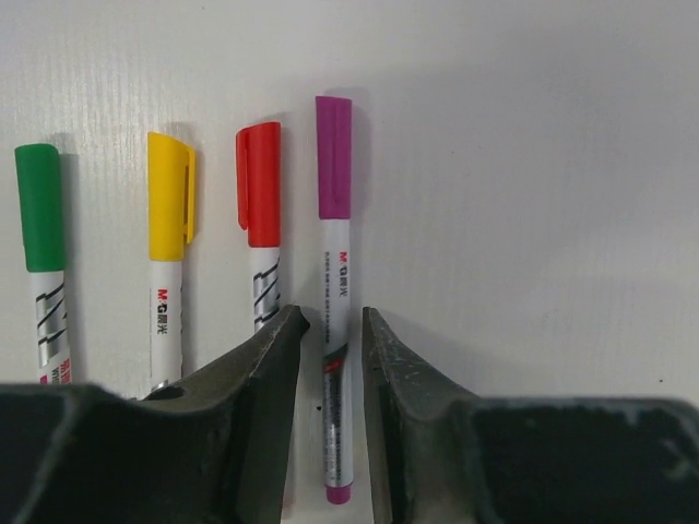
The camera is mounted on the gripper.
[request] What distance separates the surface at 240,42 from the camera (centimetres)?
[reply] 14.3 cm
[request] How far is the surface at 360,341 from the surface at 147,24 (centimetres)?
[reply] 12.8 cm
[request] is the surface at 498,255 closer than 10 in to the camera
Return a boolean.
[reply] true
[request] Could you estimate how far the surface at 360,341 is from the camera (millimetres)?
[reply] 142 mm
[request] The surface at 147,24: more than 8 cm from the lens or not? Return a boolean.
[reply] true
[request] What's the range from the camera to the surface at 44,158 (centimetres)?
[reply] 13.9 cm
